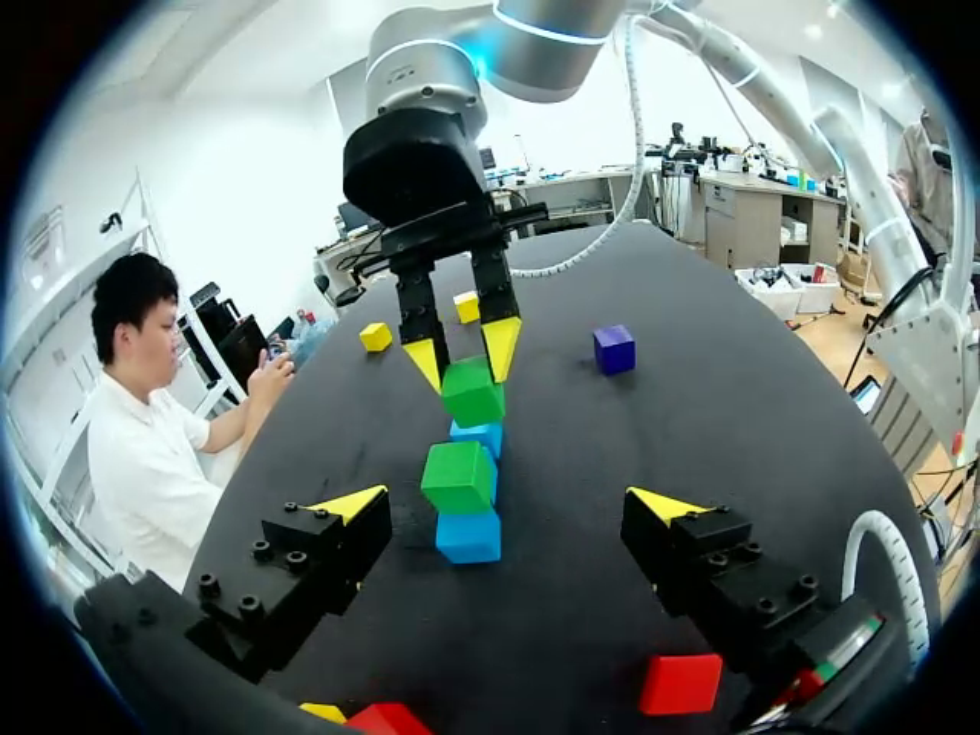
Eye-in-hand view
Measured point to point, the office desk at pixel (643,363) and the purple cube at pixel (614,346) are 0.041m apart.
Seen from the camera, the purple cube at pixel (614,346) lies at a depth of 0.264m.
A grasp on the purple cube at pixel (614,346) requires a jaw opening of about 0.036m.
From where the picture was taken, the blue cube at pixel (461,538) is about 0.161m away.
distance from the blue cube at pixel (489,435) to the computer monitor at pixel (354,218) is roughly 3.048m
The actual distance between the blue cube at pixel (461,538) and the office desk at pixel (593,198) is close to 2.955m.
